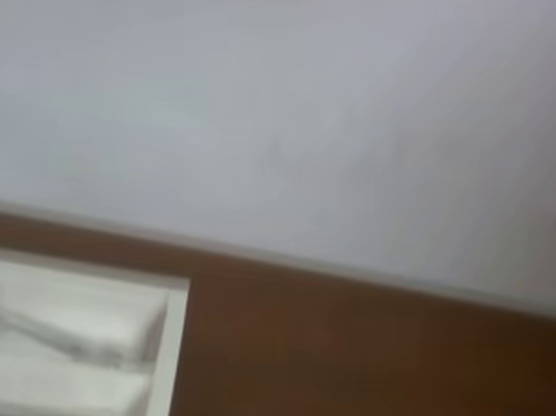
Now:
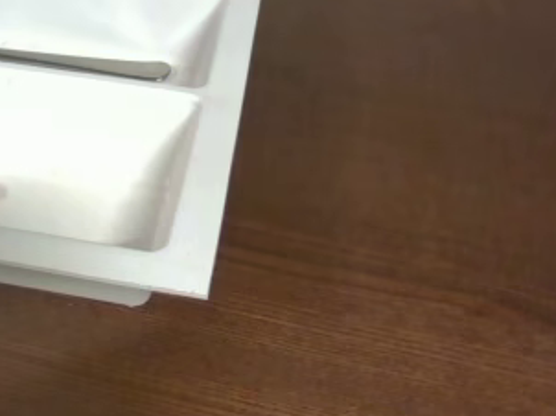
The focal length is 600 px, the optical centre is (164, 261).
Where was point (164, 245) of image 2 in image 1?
out of view
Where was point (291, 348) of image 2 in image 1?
out of view
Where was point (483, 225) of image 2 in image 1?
out of view
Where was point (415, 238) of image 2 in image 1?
out of view
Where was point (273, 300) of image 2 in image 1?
out of view
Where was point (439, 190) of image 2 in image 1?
out of view
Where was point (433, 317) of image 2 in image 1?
out of view
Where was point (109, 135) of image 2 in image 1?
out of view
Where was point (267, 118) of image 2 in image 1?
out of view
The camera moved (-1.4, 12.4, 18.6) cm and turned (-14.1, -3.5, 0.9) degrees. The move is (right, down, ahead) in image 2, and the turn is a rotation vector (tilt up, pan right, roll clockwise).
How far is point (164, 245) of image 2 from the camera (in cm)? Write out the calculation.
In image 1: out of view, so can't triangulate
Estimated depth ≈ 21.0 cm
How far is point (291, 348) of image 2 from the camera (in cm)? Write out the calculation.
In image 1: out of view, so can't triangulate
Estimated depth ≈ 24.9 cm
